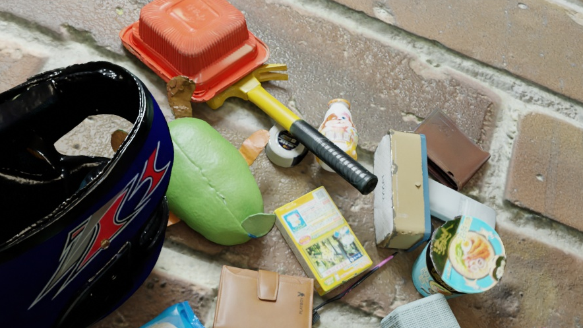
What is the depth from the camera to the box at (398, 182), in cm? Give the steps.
Edge pixels: (398, 131), (403, 249)
Physical size across the view ≈ 17.6 cm
Size in the image = √((403 − 398)² + (249 − 131)²) = 118 px
Focal length ≈ 610 px
Depth = focal length × physical size ÷ size in the image = 610 × 17.6 ÷ 118 = 91.0 cm
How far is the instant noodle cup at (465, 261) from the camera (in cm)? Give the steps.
Edge pixels: (413, 265), (505, 265)
Physical size across the view ≈ 13.3 cm
Size in the image = 505 − 413 = 92 px
Depth = focal length × physical size ÷ size in the image = 610 × 13.3 ÷ 92 = 88.2 cm
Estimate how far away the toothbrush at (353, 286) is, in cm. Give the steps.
Edge pixels: (312, 323), (396, 251)
Physical size across the view ≈ 16.0 cm
Size in the image = √((396 − 312)² + (323 − 251)²) = 111 px
Depth = focal length × physical size ÷ size in the image = 610 × 16.0 ÷ 111 = 87.9 cm
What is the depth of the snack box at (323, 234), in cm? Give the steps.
Edge pixels: (296, 199), (348, 281)
Physical size across the view ≈ 14.1 cm
Size in the image = √((348 − 296)² + (281 − 199)²) = 97 px
Depth = focal length × physical size ÷ size in the image = 610 × 14.1 ÷ 97 = 88.7 cm
